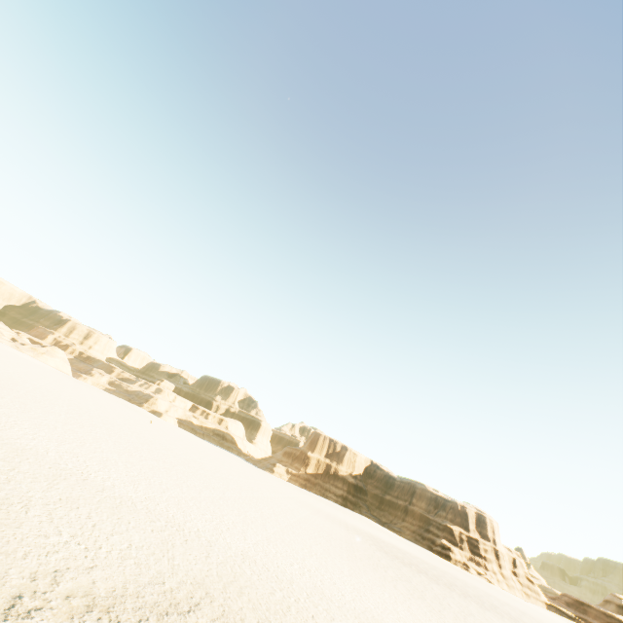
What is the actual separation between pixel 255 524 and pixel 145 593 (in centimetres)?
1061

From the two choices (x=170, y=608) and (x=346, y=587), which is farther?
(x=346, y=587)

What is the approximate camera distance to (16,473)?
291 inches

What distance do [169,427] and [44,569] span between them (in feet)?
243

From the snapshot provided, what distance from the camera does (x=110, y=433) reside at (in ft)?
67.5

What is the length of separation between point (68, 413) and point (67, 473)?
1479cm

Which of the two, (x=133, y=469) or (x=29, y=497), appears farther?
(x=133, y=469)

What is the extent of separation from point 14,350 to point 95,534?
8714 centimetres

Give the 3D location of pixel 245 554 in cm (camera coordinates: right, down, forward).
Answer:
(-202, 746, 956)

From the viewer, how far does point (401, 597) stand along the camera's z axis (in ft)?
45.8

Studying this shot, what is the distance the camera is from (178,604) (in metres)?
5.32

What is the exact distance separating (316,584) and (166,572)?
6022 millimetres

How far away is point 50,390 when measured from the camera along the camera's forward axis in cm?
2873

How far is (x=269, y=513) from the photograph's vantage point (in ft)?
63.4

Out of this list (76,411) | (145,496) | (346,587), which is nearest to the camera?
(145,496)

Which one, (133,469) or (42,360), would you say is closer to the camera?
(133,469)

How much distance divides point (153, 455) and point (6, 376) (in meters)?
14.5

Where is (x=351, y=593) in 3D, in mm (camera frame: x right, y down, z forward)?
(1409, 9831, 10867)

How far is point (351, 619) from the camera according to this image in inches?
332

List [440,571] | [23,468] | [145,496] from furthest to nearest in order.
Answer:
1. [440,571]
2. [145,496]
3. [23,468]

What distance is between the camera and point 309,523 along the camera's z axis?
23781mm

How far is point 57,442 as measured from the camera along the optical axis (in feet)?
39.4

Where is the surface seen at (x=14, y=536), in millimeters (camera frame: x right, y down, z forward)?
(-4766, 3612, 4992)
